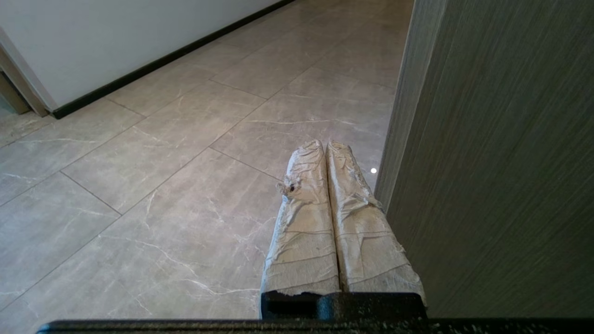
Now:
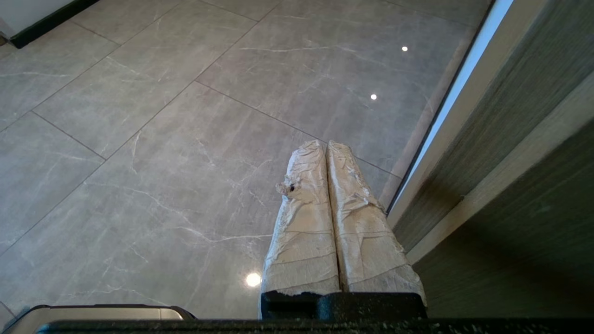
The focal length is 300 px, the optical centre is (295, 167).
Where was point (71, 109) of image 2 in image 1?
[95, 170]
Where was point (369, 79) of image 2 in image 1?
[366, 147]
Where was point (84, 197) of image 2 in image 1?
[97, 249]
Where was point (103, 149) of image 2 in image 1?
[120, 205]
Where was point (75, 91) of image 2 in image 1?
[101, 154]
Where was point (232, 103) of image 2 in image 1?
[242, 166]
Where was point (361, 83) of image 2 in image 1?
[359, 150]
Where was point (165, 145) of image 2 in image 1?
[178, 203]
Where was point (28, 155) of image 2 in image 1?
[50, 210]
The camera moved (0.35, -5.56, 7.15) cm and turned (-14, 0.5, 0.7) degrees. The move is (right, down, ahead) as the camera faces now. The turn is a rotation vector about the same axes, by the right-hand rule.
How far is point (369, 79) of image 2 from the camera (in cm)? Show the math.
In image 1: (366, 147)
Lens distortion: small
Without the rotation = (366, 147) rotated by (14, -0.5, -0.7) degrees = (366, 70)
Parallax in y = 70 - 79 = -9 px, too small to triangulate
Estimated depth ≈ 107.8 cm
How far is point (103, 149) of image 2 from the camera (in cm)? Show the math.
In image 1: (120, 205)
Lens distortion: small
Without the rotation = (120, 205) rotated by (14, -0.5, -0.7) degrees = (117, 134)
Parallax in y = 134 - 149 = -15 px
Pixels from centre = 134 - 167 = -33 px
Depth = (focal length · move down - pixels from centre · move ahead) / parallax = (300 · (-5.56) - (-33) · 7.15) / (-15) = (-1668 - (-235.95)) / (-15) = -1432.05 / (-15) = 95.5 cm
